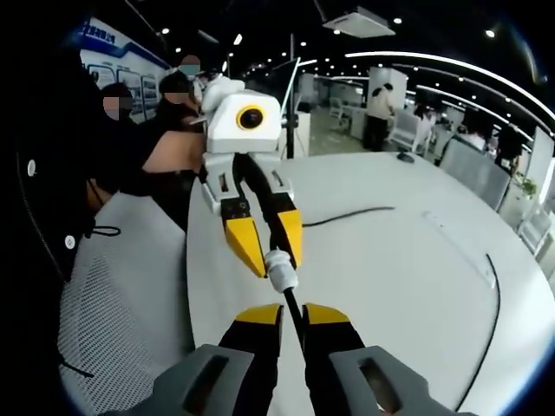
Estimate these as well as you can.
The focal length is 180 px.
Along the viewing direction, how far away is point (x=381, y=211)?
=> approximately 41.5 centimetres
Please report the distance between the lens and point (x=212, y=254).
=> approximately 31.0 centimetres
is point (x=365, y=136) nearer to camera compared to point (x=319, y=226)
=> nope
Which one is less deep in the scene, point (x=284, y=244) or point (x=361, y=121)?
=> point (x=284, y=244)
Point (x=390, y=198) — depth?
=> approximately 46.4 centimetres
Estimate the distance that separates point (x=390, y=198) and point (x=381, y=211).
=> approximately 8.7 centimetres
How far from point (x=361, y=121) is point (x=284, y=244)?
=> approximately 410.2 centimetres
